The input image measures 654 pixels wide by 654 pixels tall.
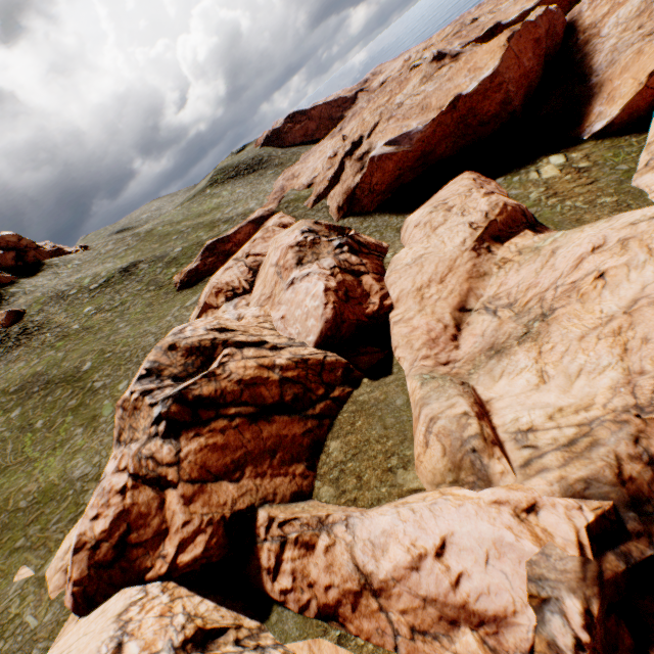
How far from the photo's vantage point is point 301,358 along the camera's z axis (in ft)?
68.0

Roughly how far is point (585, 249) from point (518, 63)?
3479 centimetres

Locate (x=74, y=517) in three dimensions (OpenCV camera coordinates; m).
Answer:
(-15.72, 11.85, 20.33)

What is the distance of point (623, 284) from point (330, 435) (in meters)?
15.7

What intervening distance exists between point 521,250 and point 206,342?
836 inches

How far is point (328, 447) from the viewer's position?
720 inches

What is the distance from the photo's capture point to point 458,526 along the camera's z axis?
39.9ft

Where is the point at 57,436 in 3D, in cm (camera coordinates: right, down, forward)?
(-2208, 901, 2681)

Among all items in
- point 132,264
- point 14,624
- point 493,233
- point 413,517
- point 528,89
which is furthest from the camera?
point 132,264

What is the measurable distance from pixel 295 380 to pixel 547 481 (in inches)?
507

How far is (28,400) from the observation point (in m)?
32.1

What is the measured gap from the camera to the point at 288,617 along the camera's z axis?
13414 millimetres

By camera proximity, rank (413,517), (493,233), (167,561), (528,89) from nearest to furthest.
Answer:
(413,517) → (167,561) → (493,233) → (528,89)

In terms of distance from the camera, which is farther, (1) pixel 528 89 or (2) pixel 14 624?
(1) pixel 528 89

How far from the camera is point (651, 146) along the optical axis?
25.4m

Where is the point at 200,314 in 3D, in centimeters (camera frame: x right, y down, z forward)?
(-1259, -127, 3262)

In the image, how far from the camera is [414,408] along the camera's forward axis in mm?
17703

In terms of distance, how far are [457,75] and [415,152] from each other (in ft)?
42.5

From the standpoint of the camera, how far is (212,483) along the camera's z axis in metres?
15.6

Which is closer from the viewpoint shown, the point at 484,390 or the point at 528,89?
the point at 484,390

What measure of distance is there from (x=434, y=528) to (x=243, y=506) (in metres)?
8.56

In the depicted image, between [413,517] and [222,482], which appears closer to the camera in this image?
[413,517]

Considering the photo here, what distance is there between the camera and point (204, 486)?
15.4 metres
